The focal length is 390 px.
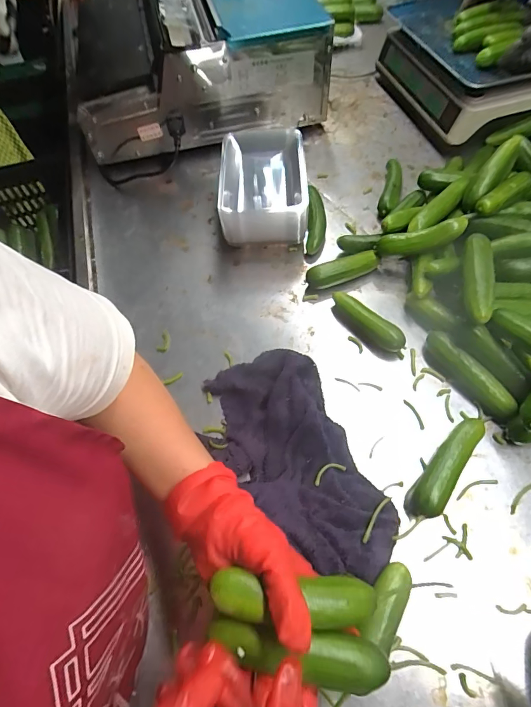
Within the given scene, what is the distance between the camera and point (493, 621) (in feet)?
1.185

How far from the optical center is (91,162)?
707mm

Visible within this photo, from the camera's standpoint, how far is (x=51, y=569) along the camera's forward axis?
19.1cm

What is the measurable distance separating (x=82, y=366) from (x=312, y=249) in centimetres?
41.1

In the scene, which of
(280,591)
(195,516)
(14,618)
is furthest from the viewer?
(195,516)

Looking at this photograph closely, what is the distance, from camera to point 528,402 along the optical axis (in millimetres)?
409

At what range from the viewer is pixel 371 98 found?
79.4 centimetres

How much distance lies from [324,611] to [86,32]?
1142 mm

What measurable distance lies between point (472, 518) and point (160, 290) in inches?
19.35

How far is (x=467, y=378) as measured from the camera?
459 millimetres

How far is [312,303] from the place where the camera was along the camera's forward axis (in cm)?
55.5

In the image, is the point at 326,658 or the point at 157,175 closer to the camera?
the point at 326,658

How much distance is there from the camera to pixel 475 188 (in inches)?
20.93

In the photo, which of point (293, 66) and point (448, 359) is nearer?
point (448, 359)

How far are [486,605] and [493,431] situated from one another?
0.578 feet

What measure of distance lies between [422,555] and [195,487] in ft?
0.804

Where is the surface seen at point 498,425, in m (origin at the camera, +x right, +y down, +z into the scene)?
(0.269, 0.083, 0.447)

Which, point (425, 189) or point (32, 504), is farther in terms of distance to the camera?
point (425, 189)

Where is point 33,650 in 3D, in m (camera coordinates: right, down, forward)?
(-0.107, 0.138, 0.180)

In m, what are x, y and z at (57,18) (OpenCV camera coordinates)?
(-0.674, -1.086, 1.258)

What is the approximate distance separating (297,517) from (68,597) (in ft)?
0.760

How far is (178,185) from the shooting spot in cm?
74.4

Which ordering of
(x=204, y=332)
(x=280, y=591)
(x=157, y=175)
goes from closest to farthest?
(x=280, y=591)
(x=204, y=332)
(x=157, y=175)
